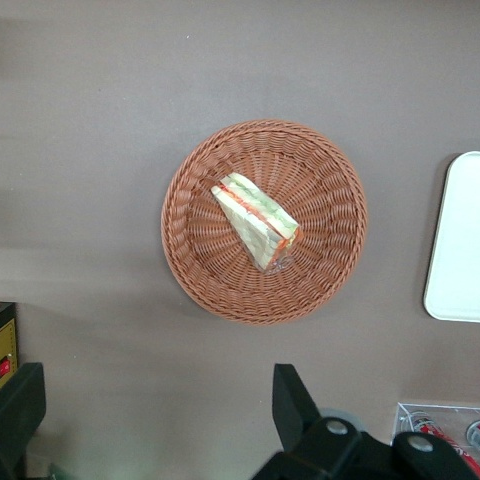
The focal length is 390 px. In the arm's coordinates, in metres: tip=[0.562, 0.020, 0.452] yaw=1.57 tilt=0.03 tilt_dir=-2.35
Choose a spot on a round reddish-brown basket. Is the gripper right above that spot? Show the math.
Round reddish-brown basket: at (188, 240)
Spot straight below the gripper: (187, 238)
Error right in the picture ≈ 0.002 m
Error up in the picture ≈ -0.003 m
Picture right, in the arm's axes = (cos(yaw), sin(yaw)) = (cos(1.57), sin(1.57)) = (0.001, 1.000)
Picture up, in the arm's axes = (-sin(yaw), cos(yaw)) = (-1.000, 0.001)
Move = error right × picture right + error up × picture up = 0.002 × (0.001, 1.000) + (-0.003) × (-1.000, 0.001) = (0.003, 0.002) m
Target = tip + move = (0.562, 0.020) + (0.003, 0.002) = (0.565, 0.022) m
Length of the move = √(0.003² + 0.002²) = 0.004 m
Lined up (within 0.02 m)? 0.004 < 0.02, so yes
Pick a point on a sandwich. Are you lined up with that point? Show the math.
Sandwich: at (256, 220)
Spot straight below the gripper: (187, 238)
Error right in the picture ≈ 0.092 m
Error up in the picture ≈ 0.034 m
Picture right, in the arm's axes = (cos(yaw), sin(yaw)) = (cos(1.57), sin(1.57)) = (0.001, 1.000)
Picture up, in the arm's axes = (-sin(yaw), cos(yaw)) = (-1.000, 0.001)
Move = error right × picture right + error up × picture up = 0.092 × (0.001, 1.000) + 0.034 × (-1.000, 0.001) = (-0.034, 0.092) m
Target = tip + move = (0.562, 0.020) + (-0.034, 0.092) = (0.528, 0.112) m
Length of the move = √((-0.034)² + 0.092²) = 0.098 m
Lined up (within 0.02 m)? 0.098 ≥ 0.02, so no
